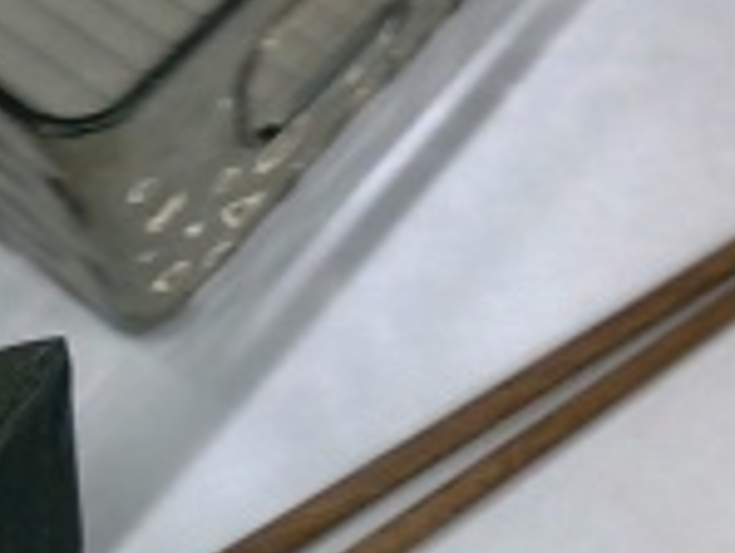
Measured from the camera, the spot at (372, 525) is 8.1 in away.
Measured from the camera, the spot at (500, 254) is 9.2 in away.
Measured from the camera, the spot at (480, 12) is 10.3 in away.
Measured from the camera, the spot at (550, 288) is 9.1 in away.
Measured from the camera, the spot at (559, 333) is 8.9 in away.
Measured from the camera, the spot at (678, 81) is 10.1 in away.
